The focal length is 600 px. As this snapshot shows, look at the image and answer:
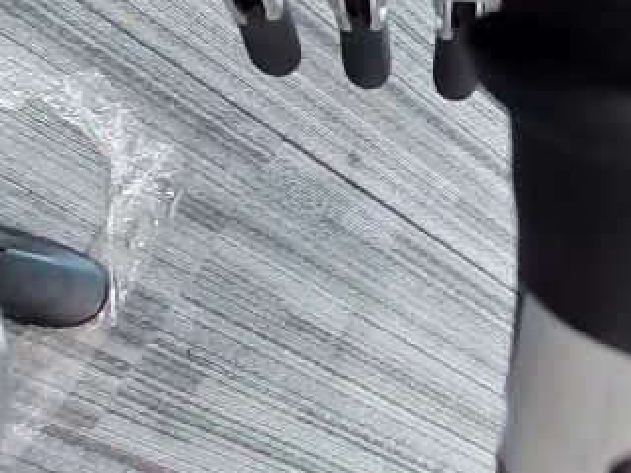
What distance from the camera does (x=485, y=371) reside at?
660 millimetres

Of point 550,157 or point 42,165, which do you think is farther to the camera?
point 42,165

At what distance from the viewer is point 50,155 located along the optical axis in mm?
532

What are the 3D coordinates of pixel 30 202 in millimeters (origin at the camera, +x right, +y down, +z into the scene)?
(-220, -30, 534)

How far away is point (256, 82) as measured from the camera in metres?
0.563

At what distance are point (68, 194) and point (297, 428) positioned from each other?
0.293m

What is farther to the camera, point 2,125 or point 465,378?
point 465,378

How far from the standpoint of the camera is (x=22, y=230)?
536mm

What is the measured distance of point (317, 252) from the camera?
1.953ft

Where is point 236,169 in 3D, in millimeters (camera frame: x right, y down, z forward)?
(-70, -62, 568)

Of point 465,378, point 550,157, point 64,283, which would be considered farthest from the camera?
point 465,378

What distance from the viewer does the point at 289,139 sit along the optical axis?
1.894 feet

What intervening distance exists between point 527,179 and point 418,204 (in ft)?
1.865

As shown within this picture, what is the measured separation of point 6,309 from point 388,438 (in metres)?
0.362

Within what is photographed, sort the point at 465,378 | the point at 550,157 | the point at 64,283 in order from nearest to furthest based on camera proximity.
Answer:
the point at 550,157, the point at 64,283, the point at 465,378

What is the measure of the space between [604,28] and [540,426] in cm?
4.0

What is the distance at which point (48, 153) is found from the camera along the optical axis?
53.2cm

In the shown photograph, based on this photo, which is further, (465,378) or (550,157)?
(465,378)

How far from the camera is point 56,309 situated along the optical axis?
50.7 cm

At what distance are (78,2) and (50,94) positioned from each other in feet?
0.255

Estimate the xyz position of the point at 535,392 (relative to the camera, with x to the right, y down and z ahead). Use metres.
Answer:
(0.022, 0.016, 0.060)

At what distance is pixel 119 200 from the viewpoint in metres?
0.548

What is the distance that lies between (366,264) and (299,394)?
13.8 centimetres
